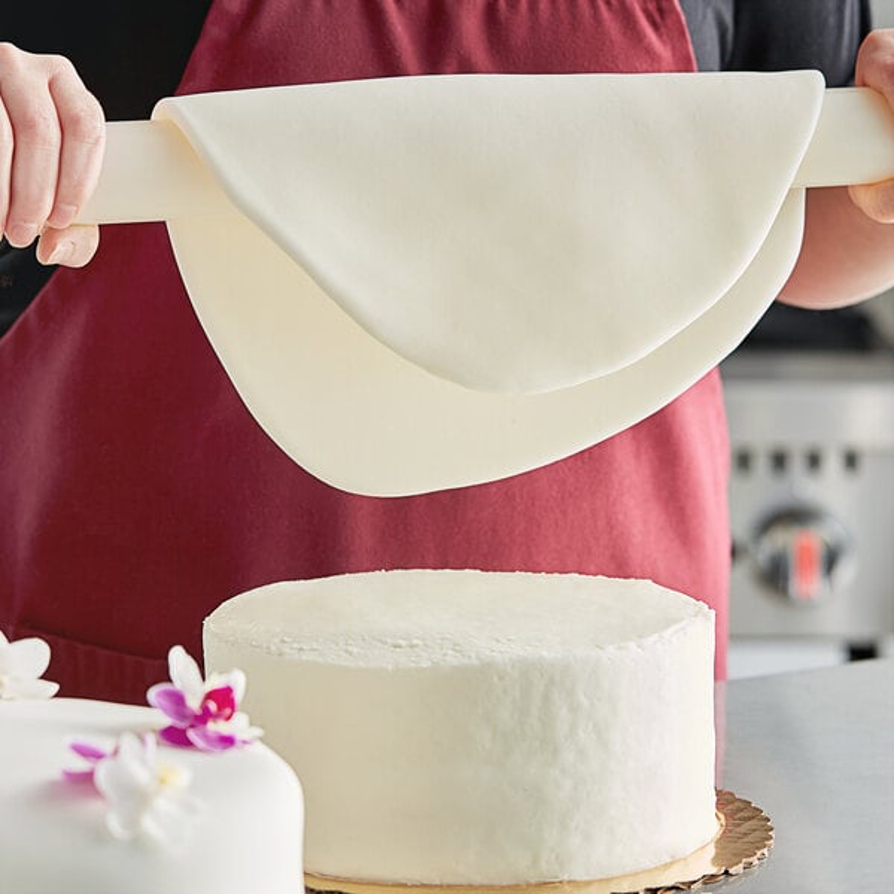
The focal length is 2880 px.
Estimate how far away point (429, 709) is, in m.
1.314
